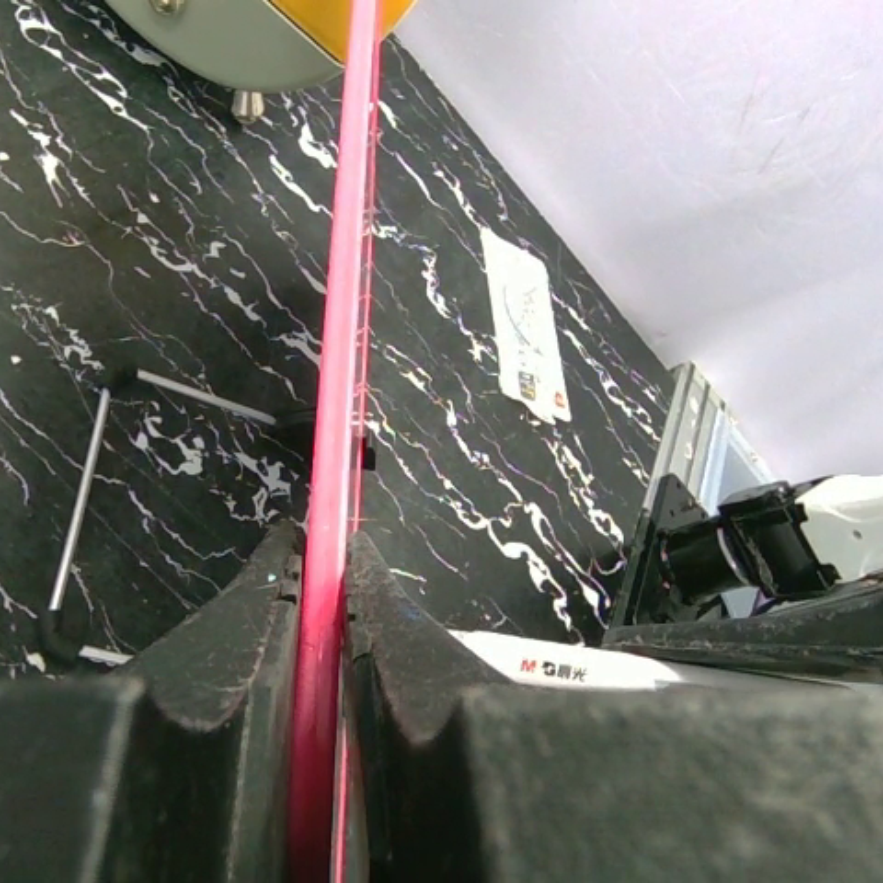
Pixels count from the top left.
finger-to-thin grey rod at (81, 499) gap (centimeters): 25.9
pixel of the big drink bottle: Not in this picture.
